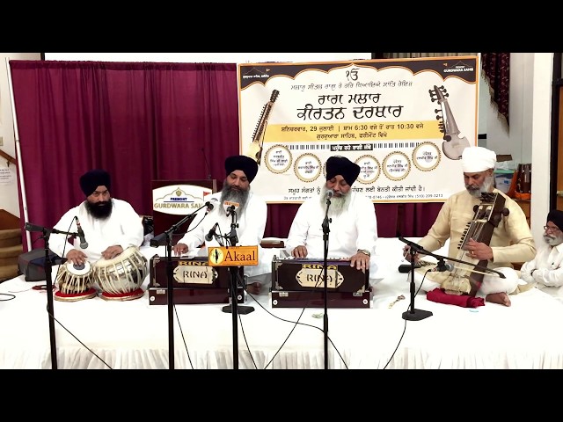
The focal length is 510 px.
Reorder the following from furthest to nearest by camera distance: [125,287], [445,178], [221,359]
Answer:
[445,178] → [125,287] → [221,359]

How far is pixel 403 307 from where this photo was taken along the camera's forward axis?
3.29m

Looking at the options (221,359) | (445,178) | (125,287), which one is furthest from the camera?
(445,178)

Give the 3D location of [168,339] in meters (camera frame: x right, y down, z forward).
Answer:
(-0.61, 0.69, 2.75)

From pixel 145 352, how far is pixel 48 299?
59 cm

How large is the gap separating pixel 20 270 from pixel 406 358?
3201 mm

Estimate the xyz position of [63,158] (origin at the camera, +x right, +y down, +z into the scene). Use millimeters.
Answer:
(-2502, -602, 5891)

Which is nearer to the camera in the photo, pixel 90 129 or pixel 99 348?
pixel 99 348

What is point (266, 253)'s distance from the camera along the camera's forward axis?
4.16 meters

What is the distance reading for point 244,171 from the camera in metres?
3.92

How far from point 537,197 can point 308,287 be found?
3.13 meters

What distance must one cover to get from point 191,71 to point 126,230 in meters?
2.54

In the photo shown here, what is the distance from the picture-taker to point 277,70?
5430 millimetres

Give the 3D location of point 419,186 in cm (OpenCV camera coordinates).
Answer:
(148, -26, 551)

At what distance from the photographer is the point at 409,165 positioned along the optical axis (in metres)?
5.48

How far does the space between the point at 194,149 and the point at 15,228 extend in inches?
95.6

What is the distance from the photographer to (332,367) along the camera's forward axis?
2.79m

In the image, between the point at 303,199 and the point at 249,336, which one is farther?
the point at 303,199

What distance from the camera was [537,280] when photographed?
150 inches

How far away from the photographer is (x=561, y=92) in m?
4.89

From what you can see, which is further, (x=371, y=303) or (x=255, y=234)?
(x=255, y=234)

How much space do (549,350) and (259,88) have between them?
12.5 ft

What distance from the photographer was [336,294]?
3.27 metres
